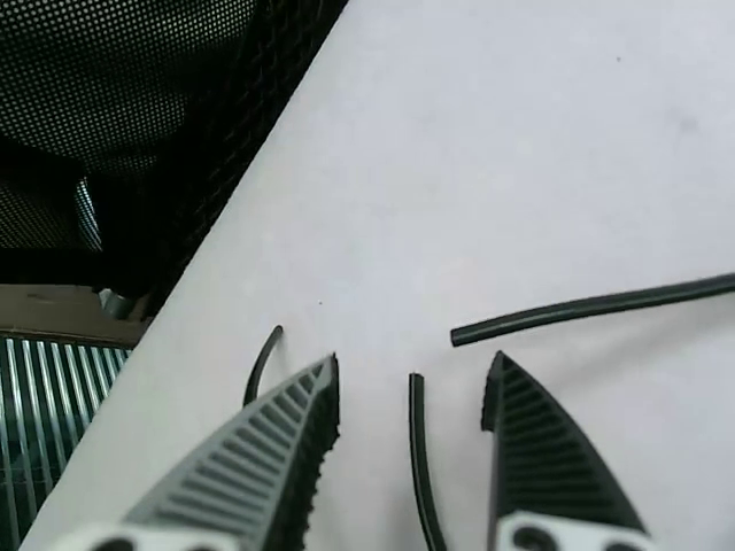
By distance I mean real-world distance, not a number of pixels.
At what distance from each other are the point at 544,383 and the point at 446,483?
3.7cm

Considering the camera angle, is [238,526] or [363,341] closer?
[238,526]

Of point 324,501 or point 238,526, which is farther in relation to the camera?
point 324,501

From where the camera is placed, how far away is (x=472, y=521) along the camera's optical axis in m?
0.127

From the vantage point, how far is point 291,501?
99 millimetres

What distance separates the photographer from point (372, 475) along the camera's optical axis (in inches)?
5.75

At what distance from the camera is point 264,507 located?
9.2cm

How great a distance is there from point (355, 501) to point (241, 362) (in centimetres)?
7.0

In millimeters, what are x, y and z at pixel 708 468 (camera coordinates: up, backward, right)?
(-38, -100, 68)

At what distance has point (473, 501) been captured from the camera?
0.128 meters

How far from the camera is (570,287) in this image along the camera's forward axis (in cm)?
12.7

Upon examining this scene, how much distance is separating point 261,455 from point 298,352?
76 mm

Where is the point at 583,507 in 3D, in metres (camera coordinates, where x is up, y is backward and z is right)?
(-0.039, -0.086, 0.037)

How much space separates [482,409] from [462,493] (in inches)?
0.87

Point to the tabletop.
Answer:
(517,138)

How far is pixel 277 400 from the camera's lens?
114 millimetres

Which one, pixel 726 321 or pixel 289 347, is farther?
pixel 289 347

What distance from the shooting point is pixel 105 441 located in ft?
0.809
